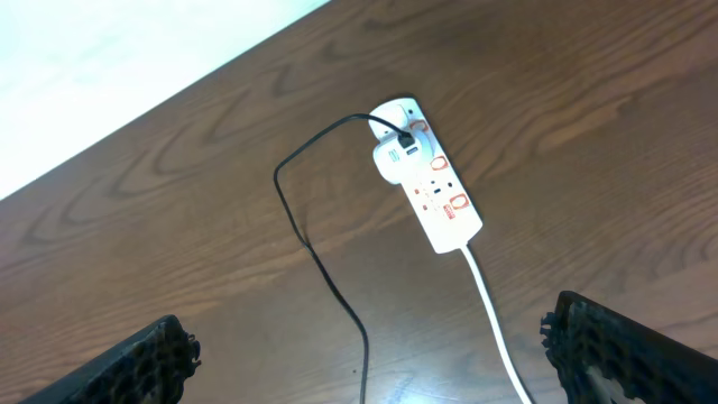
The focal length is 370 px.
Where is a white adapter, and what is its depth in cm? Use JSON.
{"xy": [415, 166], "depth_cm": 43.1}
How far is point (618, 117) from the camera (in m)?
0.430
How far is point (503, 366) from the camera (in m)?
0.419
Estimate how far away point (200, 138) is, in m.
0.579
